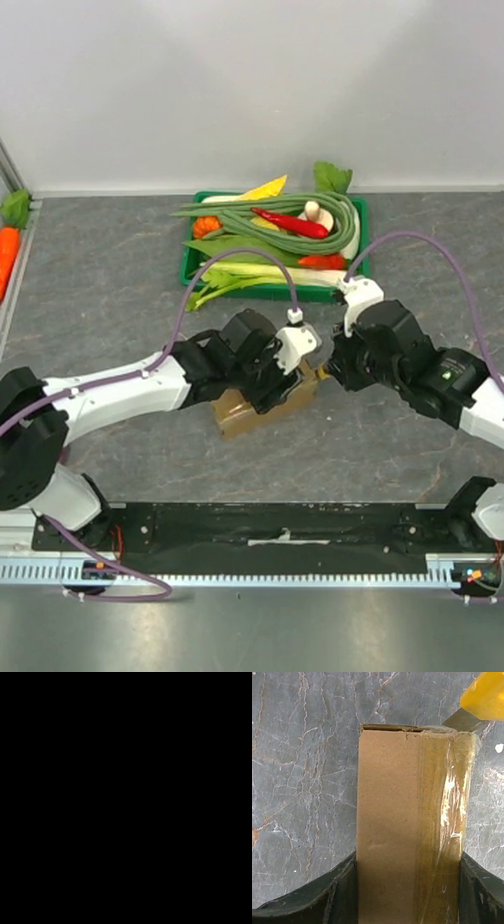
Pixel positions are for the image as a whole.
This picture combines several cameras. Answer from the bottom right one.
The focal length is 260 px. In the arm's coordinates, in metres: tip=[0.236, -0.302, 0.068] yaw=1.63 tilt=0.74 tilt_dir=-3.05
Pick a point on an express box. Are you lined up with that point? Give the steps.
Express box: pixel (404, 843)
Going straight down, the gripper lands at: (407, 857)
Error right in the image ≈ -0.001 m
Error up in the image ≈ 0.014 m
Image right, in the arm's axes = (cos(yaw), sin(yaw)) = (cos(1.63), sin(1.63)) = (-0.059, 0.998)
Image up, in the arm's axes = (-sin(yaw), cos(yaw)) = (-0.998, -0.059)
Move = error right × image right + error up × image up = -0.001 × (-0.059, 0.998) + 0.014 × (-0.998, -0.059) = (-0.014, -0.002) m
Goal = tip + move = (0.236, -0.302) + (-0.014, -0.002) = (0.222, -0.304) m
Distance to move = √((-0.014)² + (-0.002)²) = 0.014 m
Lined up (within 0.02 m)? 0.014 < 0.02, so yes
